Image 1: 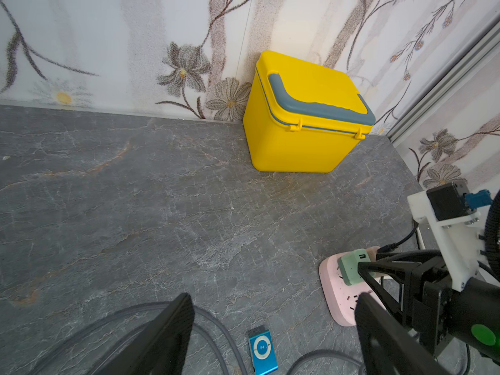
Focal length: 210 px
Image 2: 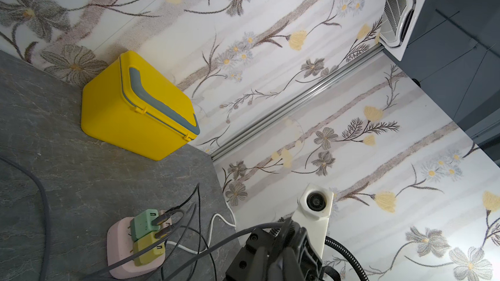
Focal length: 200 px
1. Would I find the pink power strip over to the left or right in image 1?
right
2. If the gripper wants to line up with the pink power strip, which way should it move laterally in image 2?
left
